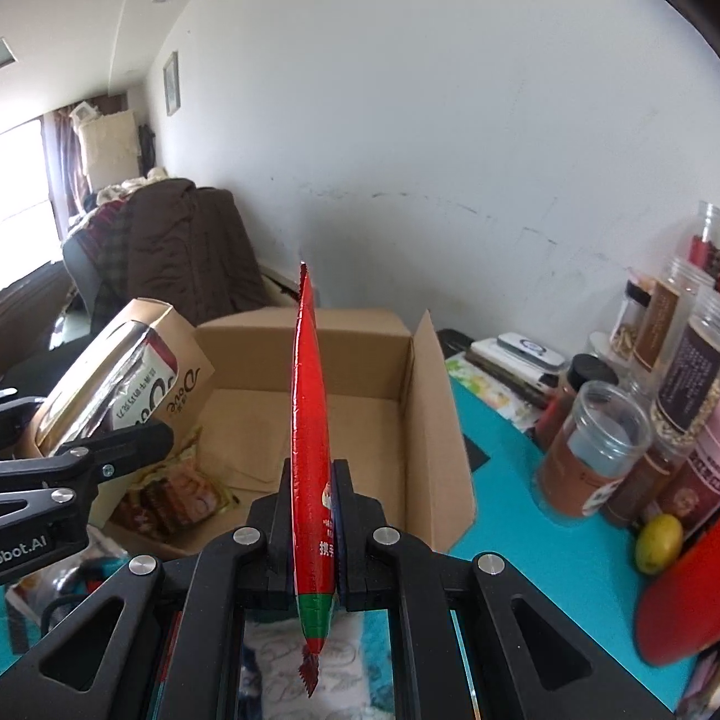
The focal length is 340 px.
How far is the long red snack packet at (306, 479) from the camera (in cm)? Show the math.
Actual size ≈ 1.0 cm
Endpoints: (291, 480), (329, 479)
Size in pixels = √((329 − 291)² + (480 − 479)²) = 38 px
Depth = focal length × actual size ÷ size in pixels = 340 × 1.0 ÷ 38 = 8.9 cm
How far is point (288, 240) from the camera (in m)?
0.913
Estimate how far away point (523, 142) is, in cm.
30.3
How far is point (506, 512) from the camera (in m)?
0.259
